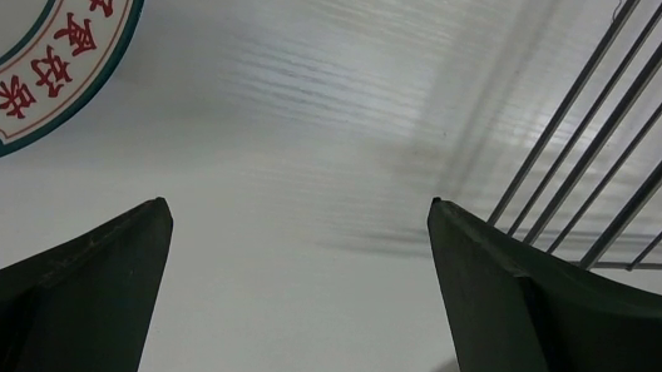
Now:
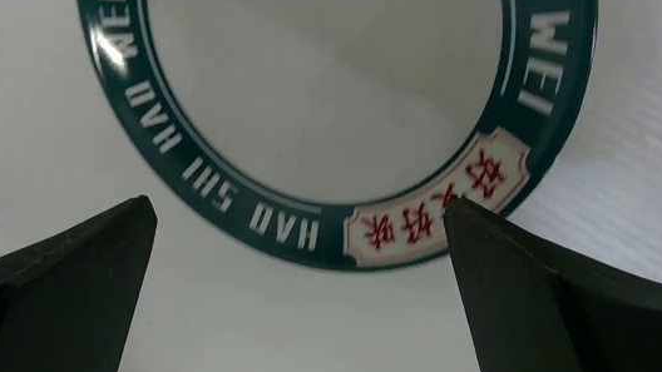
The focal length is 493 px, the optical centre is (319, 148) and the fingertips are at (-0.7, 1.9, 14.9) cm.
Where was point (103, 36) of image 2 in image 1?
out of view
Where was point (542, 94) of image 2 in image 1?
out of view
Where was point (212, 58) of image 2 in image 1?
out of view
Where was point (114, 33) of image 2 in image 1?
out of view
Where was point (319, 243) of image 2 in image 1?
out of view
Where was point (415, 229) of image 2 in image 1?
[52, 80]
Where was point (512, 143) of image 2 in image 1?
out of view
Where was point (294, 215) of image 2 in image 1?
out of view
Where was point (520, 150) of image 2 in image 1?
out of view
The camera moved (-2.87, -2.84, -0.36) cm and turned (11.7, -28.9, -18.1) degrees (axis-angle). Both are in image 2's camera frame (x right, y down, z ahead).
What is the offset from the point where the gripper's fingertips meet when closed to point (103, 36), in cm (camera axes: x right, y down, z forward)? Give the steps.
Match in image 1: out of view, so can't triangulate
Depth by eye ≈ 20.0 cm
Right of the camera = (x - centre x) · depth / focal length = (103 - 319) · 20.0 / 493 = -8.8 cm
Down from the camera = (y - centre y) · depth / focal length = (36 - 148) · 20.0 / 493 = -4.5 cm
From the fingertips = (right, down, depth) - fingertips = (-8.8, -4.5, 20.0) - (-0.7, 1.9, 14.9) = (-8.1, -6.4, 5.1) cm
Between the fingers? no
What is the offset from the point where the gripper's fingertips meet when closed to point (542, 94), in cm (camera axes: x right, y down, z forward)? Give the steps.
Match in image 1: out of view, so can't triangulate
Depth by eye ≈ 13.7 cm
Right of the camera = (x - centre x) · depth / focal length = (542 - 319) · 13.7 / 493 = 6.2 cm
Down from the camera = (y - centre y) · depth / focal length = (94 - 148) · 13.7 / 493 = -1.5 cm
From the fingertips = (right, down, depth) - fingertips = (6.2, -1.5, 13.7) - (-0.7, 1.9, 14.9) = (6.9, -3.4, -1.2) cm
Between the fingers? no
